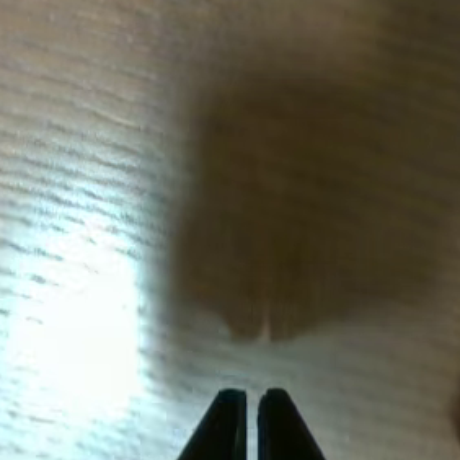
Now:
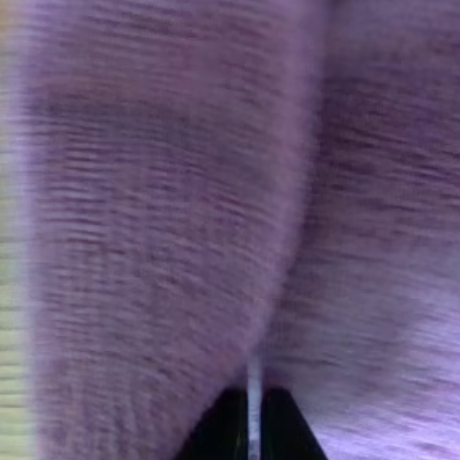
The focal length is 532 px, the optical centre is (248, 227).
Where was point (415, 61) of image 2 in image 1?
out of view
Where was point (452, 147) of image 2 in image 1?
out of view
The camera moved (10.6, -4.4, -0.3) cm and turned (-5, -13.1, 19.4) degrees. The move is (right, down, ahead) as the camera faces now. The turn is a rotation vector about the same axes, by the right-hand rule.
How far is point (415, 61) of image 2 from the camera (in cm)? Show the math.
In image 1: out of view, so can't triangulate
Estimated depth ~ 7.0 cm
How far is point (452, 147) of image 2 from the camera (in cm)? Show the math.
In image 1: out of view, so can't triangulate
Estimated depth ~ 7.3 cm
